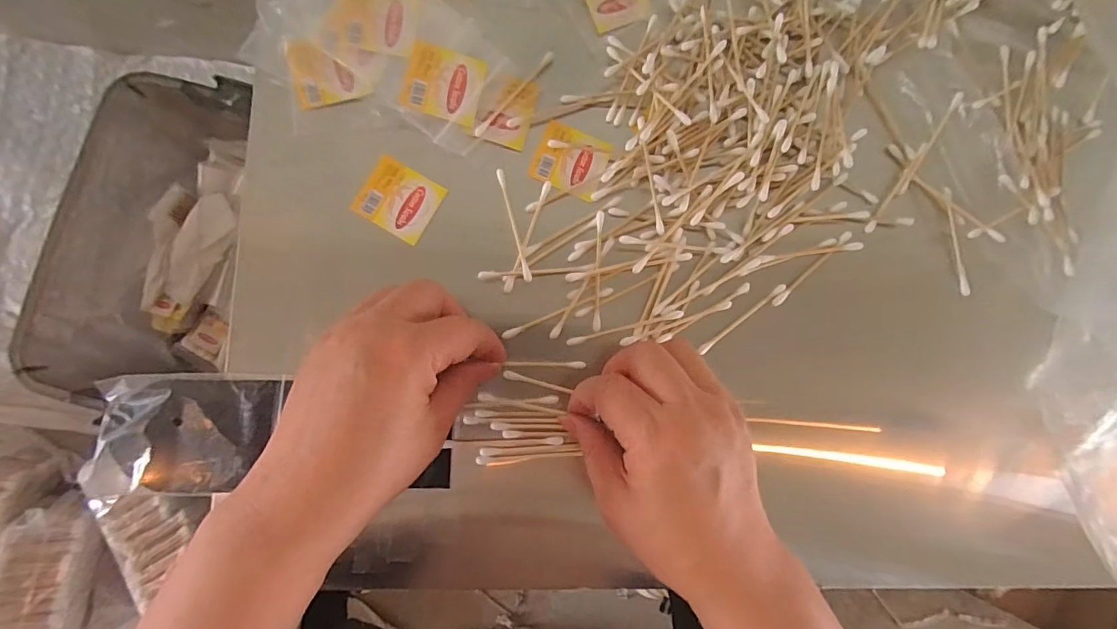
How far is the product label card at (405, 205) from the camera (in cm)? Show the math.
Endpoints: (366, 180), (432, 219)
Actual size ≈ 4.6 cm
Apparent size = √((432 - 366)² + (219 - 180)²) = 77 px
Focal length ≈ 480 px
Depth = focal length × actual size / apparent size = 480 × 4.6 / 77 = 28.7 cm
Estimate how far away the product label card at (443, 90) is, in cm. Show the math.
Endpoints: (404, 72), (479, 96)
Actual size ≈ 4.6 cm
Apparent size = √((479 - 404)² + (96 - 72)²) = 79 px
Depth = focal length × actual size / apparent size = 480 × 4.6 / 79 = 27.9 cm
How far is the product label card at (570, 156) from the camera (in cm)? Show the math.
Endpoints: (537, 147), (600, 175)
Actual size ≈ 4.3 cm
Apparent size = √((600 - 537)² + (175 - 147)²) = 69 px
Depth = focal length × actual size / apparent size = 480 × 4.3 / 69 = 29.9 cm
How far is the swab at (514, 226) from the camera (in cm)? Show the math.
Endpoints: (501, 169), (528, 282)
Actual size ≈ 6.9 cm
Apparent size = √((528 - 501)² + (282 - 169)²) = 116 px
Depth = focal length × actual size / apparent size = 480 × 6.9 / 116 = 28.6 cm
